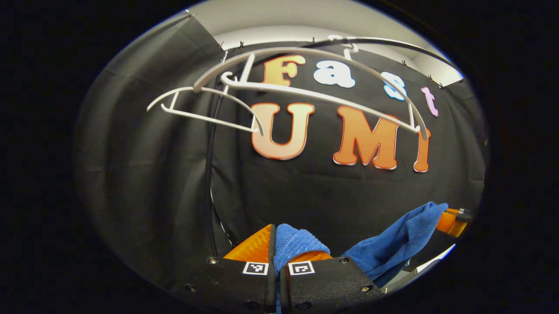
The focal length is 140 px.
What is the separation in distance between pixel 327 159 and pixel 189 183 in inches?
26.68

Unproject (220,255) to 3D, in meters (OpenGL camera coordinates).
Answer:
(-0.392, -0.732, -0.658)

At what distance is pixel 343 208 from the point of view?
60.5 centimetres

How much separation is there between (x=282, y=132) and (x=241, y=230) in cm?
74.4

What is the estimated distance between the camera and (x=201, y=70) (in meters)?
0.56

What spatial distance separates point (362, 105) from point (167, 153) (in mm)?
919

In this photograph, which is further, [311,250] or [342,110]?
[342,110]

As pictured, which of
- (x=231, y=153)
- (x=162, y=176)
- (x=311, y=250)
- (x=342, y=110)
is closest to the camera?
(x=311, y=250)

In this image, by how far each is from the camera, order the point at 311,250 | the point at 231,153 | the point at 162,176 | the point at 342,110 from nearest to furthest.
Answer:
1. the point at 311,250
2. the point at 162,176
3. the point at 342,110
4. the point at 231,153

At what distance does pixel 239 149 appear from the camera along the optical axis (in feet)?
2.41

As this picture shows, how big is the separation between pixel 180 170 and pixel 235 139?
1.160 feet

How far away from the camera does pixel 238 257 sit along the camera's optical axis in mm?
74

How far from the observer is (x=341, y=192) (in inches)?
23.70

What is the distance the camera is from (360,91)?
1.743ft

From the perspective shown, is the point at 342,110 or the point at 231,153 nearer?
the point at 342,110

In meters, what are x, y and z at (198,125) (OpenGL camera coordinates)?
(-0.429, 0.205, -0.637)

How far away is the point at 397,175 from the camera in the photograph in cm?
51.5

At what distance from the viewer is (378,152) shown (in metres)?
0.52

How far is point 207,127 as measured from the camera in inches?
27.88

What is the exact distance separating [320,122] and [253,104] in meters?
0.36

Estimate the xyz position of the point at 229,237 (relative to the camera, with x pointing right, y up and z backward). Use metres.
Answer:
(-0.342, -0.613, -0.784)

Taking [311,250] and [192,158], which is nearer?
[311,250]

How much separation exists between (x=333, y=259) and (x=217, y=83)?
1.03m
